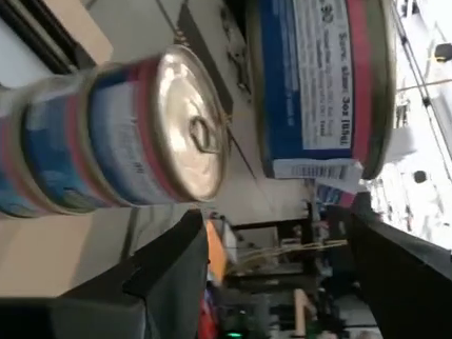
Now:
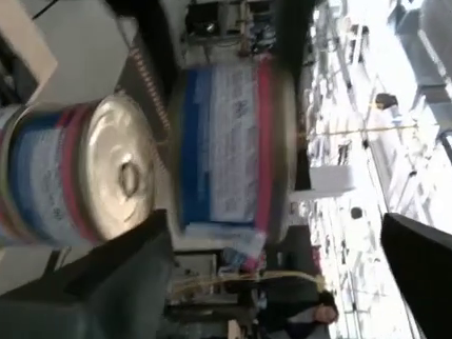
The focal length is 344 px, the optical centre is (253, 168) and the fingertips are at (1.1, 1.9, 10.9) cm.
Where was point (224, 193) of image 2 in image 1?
[317, 114]
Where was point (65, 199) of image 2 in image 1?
[145, 154]
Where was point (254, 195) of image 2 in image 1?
[350, 116]
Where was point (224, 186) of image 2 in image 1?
[317, 106]
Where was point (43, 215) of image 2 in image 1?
[125, 173]
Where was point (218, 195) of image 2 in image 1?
[310, 117]
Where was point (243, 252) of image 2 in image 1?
[338, 188]
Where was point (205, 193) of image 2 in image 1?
[296, 117]
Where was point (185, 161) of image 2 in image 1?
[270, 84]
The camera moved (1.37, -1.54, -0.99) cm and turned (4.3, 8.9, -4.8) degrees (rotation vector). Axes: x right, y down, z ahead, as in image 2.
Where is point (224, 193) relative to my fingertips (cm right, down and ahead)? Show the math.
In image 1: (317, 114)
Lens distortion: small
Corrected for the turn = (317, 114) rotated by (-4.3, -8.9, 4.8) degrees = (266, 144)
Shift in y = 144 - 193 = -49 px
Pixels from centre = 144 - 168 = -24 px
Depth = (focal length * move down - pixels from centre * move ahead) / shift = (344 * (-1.54) - (-24) * (-0.99)) / (-49) = (-529.76 - 23.76) / (-49) = -553.52 / (-49) = 11.3 cm
Right of the camera = (x - centre x) * depth / focal length = (224 - 253) * 11.3 / 344 = -1.0 cm
Down from the camera = (y - centre y) * depth / focal length = (193 - 168) * 11.3 / 344 = 0.8 cm
From the fingertips = (right, down, depth) - fingertips = (-1.0, 0.8, 11.3) - (1.1, 1.9, 10.9) = (-2.1, -1.1, 0.4) cm
Would the fingertips close on that exact spot? maybe
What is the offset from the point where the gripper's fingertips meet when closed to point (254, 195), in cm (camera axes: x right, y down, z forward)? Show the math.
In image 1: (350, 116)
Lens distortion: small
Corrected for the turn = (350, 116) rotated by (-4.3, -8.9, 4.8) degrees = (297, 149)
Shift in y = 149 - 195 = -46 px
Pixels from centre = 149 - 168 = -19 px
Depth = (focal length * move down - pixels from centre * move ahead) / shift = (344 * (-1.54) - (-19) * (-0.99)) / (-46) = (-529.76 - 18.81) / (-46) = -548.57 / (-46) = 11.9 cm
Right of the camera = (x - centre x) * depth / focal length = (254 - 253) * 11.9 / 344 = 0.0 cm
Down from the camera = (y - centre y) * depth / focal length = (195 - 168) * 11.9 / 344 = 0.9 cm
From the fingertips = (right, down, depth) - fingertips = (0.0, 0.9, 11.9) - (1.1, 1.9, 10.9) = (-1.1, -1.0, 1.0) cm
Would the fingertips close on that exact spot? maybe
